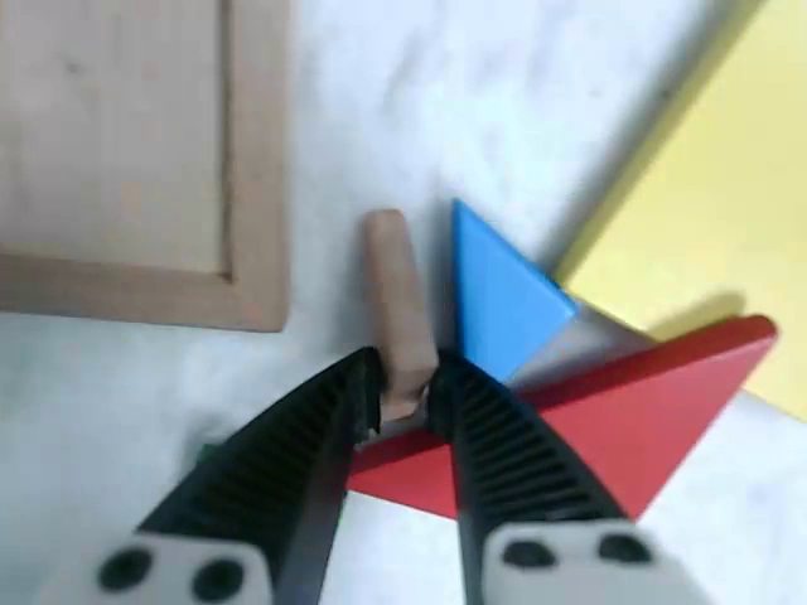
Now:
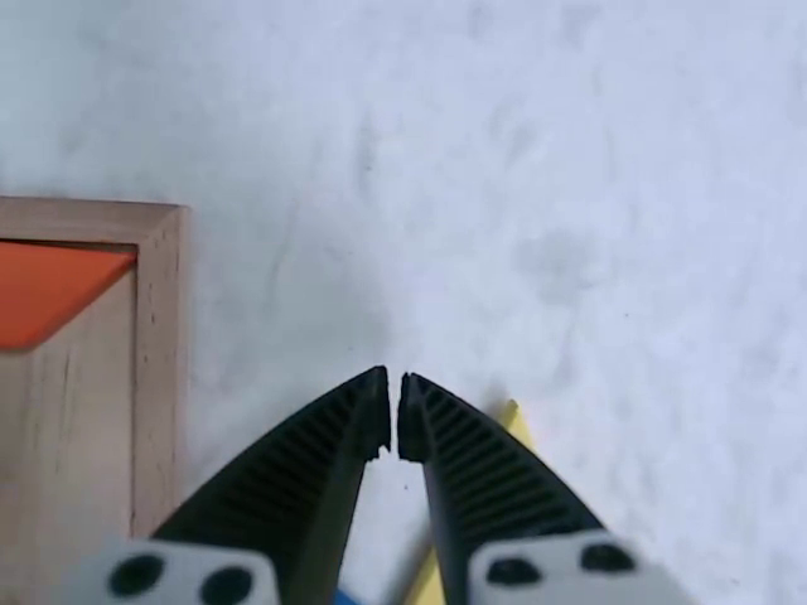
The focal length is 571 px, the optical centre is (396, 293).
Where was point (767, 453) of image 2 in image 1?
out of view
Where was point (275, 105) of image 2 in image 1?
out of view
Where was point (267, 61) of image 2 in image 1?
out of view
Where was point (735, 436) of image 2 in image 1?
out of view
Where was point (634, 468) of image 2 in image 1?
out of view
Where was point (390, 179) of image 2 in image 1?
out of view
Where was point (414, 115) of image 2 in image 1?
out of view
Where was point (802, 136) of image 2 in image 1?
out of view
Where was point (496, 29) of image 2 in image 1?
out of view
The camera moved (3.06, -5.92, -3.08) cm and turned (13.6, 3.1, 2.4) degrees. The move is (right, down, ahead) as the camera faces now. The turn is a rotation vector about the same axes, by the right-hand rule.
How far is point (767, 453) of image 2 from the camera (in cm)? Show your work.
Same point in image 1: out of view, so can't triangulate
Depth ≈ 15.7 cm
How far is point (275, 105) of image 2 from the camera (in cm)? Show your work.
Same point in image 1: out of view, so can't triangulate
Depth ≈ 15.0 cm
